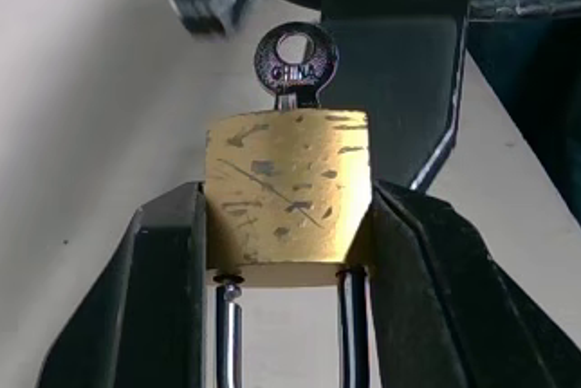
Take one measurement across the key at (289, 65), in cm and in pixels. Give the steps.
Physical size ≈ 1.2 cm
Endpoints: (255, 65), (336, 65)
Size in pixels = 336 - 255 = 81 px
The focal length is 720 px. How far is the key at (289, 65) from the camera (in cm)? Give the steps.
Depth = focal length × physical size / size in pixels = 720 × 1.2 / 81 = 10.7 cm
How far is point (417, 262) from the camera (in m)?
0.08
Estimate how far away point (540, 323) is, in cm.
6.8
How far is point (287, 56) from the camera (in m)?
0.11
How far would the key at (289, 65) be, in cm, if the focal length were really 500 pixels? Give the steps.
Depth = focal length × physical size / size in pixels = 500 × 1.2 / 81 = 7.4 cm
